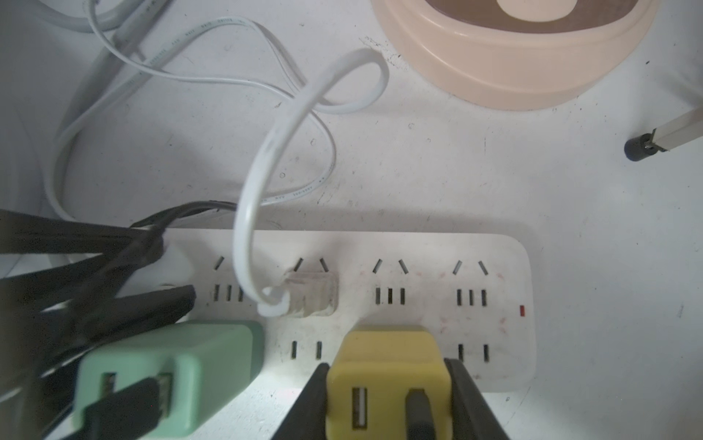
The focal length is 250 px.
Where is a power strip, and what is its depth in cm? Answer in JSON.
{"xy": [450, 283], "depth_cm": 13.7}
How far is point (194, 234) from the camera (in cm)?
14.0
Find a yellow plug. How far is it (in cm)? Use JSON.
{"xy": [389, 361], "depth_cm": 8.7}
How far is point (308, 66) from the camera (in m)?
0.180
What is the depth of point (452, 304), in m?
0.136
